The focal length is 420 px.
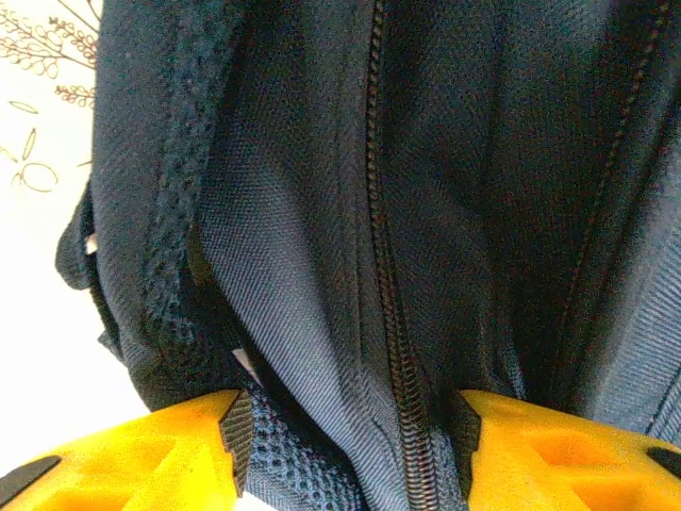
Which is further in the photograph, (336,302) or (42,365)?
(42,365)

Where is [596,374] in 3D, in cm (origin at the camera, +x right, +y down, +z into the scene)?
(5.1, 2.4, 8.3)

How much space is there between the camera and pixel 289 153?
82 mm

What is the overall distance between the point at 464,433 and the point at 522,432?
17 mm

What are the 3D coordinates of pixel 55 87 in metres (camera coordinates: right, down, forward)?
(-0.062, -0.036, 0.088)

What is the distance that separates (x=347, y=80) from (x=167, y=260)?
0.155 feet

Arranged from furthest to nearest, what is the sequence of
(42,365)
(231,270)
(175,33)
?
(42,365), (231,270), (175,33)

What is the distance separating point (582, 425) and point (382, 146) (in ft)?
0.200

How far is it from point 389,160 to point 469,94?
0.77 inches

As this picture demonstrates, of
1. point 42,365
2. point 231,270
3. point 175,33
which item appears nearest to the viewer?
point 175,33

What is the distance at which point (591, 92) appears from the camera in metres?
0.076

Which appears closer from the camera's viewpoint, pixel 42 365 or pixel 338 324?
pixel 338 324

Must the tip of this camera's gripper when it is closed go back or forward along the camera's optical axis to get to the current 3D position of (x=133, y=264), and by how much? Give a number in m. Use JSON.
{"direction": "back", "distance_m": 0.018}

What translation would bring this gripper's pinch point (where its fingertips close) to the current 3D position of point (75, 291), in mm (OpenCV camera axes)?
(-71, -25, 12)

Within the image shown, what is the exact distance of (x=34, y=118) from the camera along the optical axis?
0.088 metres

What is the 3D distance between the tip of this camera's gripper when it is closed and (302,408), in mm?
11

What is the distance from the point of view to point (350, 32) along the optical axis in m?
0.073

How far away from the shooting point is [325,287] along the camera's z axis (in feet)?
0.282

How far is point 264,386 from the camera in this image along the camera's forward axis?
0.315 ft

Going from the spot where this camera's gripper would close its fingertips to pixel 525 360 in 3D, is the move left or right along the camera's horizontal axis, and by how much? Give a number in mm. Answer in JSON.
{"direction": "right", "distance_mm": 39}

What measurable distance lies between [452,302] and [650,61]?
0.055 meters

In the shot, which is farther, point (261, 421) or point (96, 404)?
point (96, 404)

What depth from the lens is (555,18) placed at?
75mm

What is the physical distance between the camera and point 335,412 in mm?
92

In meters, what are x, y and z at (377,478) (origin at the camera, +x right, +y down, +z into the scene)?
(0.008, 0.051, 0.094)

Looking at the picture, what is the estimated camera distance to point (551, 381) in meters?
0.091

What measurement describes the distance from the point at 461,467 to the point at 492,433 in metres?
0.022
